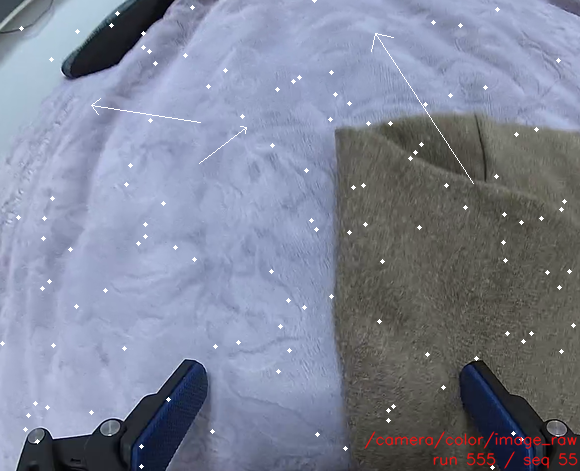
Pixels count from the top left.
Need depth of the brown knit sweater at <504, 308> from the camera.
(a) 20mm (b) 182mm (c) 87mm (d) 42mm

c

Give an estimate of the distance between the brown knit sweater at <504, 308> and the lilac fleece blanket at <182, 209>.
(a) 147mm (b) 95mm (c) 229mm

a

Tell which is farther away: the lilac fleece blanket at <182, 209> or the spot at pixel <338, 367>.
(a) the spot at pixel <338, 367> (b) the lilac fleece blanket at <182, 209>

b

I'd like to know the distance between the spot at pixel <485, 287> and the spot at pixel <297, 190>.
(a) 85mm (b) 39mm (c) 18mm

a

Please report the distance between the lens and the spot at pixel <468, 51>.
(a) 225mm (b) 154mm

b

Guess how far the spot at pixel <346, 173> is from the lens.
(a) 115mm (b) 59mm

a

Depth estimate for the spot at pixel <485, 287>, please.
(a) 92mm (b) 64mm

a

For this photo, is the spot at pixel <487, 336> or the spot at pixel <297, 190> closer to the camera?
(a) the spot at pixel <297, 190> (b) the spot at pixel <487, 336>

b

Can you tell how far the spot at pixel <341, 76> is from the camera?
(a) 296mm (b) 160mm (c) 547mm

b

